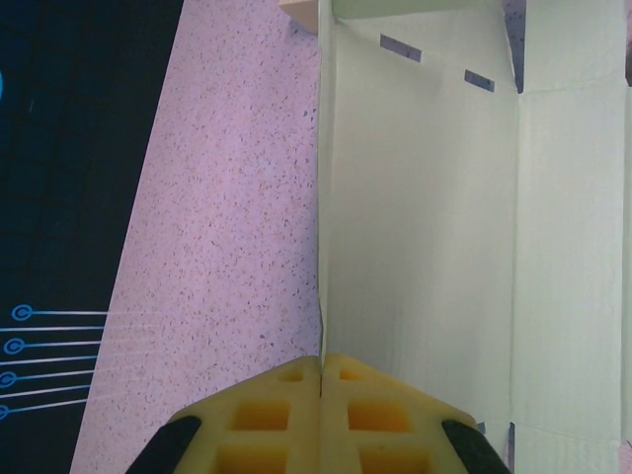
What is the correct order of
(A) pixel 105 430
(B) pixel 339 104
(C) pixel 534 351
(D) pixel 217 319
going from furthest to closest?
(A) pixel 105 430
(D) pixel 217 319
(C) pixel 534 351
(B) pixel 339 104

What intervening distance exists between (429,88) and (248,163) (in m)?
0.207

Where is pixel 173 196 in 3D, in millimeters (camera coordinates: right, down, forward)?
(-149, -42, 401)

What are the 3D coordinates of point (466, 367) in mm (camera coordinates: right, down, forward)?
(60, 53, 154)

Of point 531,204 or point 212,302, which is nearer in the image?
point 531,204

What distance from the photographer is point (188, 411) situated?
0.214ft

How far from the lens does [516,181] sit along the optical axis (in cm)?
17.3

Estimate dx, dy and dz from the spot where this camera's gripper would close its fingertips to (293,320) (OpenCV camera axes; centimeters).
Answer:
(-1.7, 2.4, 17.5)

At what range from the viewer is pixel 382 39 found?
0.430 feet

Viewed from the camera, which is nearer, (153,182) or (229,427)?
(229,427)

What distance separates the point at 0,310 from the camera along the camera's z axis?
38.7 cm

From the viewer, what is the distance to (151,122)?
45.6cm

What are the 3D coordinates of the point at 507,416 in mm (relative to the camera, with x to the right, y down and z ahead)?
(83, 78, 165)

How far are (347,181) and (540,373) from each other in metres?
0.121

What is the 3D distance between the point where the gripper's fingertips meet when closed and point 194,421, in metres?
0.038

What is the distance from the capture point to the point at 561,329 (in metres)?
0.159

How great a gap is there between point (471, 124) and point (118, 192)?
411 millimetres

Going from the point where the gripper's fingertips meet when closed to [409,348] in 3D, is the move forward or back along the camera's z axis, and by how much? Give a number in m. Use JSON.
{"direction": "forward", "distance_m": 0.043}

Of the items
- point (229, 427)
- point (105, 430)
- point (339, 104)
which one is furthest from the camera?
point (105, 430)

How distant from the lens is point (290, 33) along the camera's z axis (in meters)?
0.316

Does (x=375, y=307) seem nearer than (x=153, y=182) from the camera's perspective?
Yes

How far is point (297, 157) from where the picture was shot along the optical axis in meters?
0.289

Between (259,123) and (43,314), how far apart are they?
321 millimetres

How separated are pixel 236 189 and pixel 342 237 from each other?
9.08 inches

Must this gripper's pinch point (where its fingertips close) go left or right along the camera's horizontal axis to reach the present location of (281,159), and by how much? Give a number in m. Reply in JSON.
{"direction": "left", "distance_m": 0.028}

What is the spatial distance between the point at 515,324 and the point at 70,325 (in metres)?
0.461

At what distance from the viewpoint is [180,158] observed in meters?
0.403
